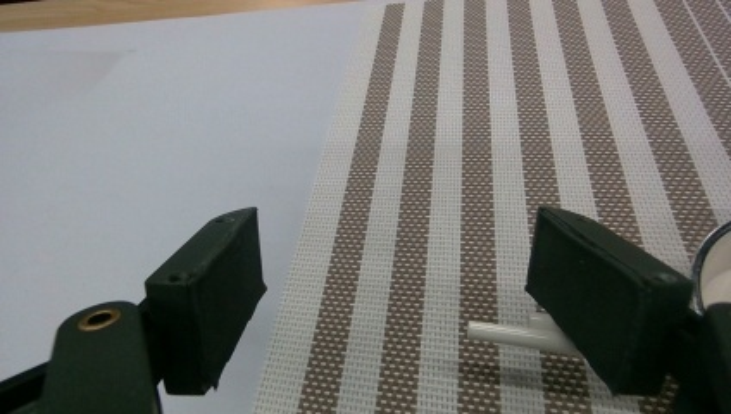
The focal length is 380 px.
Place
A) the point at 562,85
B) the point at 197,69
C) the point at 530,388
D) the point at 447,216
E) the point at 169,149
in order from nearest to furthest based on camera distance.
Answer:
the point at 530,388
the point at 447,216
the point at 562,85
the point at 169,149
the point at 197,69

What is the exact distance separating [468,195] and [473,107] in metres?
0.047

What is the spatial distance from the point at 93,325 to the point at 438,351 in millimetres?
87

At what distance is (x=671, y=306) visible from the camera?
6.1 cm

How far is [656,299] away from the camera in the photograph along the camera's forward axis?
0.061 m

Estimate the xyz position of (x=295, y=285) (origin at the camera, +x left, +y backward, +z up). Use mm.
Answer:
(24, -132, -27)

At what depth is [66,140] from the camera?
0.206 m

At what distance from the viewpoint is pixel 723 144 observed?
13.3 centimetres

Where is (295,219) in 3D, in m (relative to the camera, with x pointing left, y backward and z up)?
(0.027, -0.148, -0.005)

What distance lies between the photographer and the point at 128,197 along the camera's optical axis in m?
0.172

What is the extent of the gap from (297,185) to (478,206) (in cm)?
7.4

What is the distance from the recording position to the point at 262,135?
18.0 centimetres

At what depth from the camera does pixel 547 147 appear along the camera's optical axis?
0.478 feet

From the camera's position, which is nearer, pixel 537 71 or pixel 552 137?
pixel 552 137

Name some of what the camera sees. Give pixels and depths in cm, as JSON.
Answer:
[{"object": "placemat", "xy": [449, 130], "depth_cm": 16.0}]

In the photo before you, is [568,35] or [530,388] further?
[568,35]

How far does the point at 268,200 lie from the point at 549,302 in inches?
4.38

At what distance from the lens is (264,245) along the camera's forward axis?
5.69 inches
